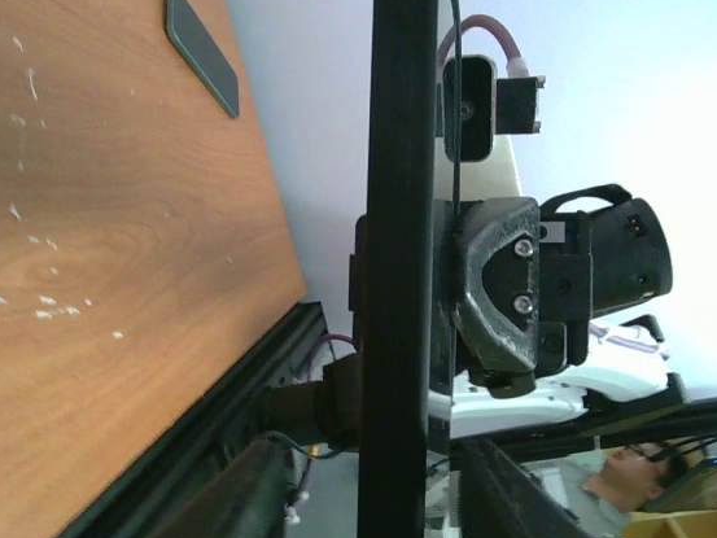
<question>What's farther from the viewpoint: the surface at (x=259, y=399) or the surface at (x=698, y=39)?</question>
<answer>The surface at (x=698, y=39).</answer>
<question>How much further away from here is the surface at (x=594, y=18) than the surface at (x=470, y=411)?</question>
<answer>0.203m.</answer>
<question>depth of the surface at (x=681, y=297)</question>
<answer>0.724m.</answer>
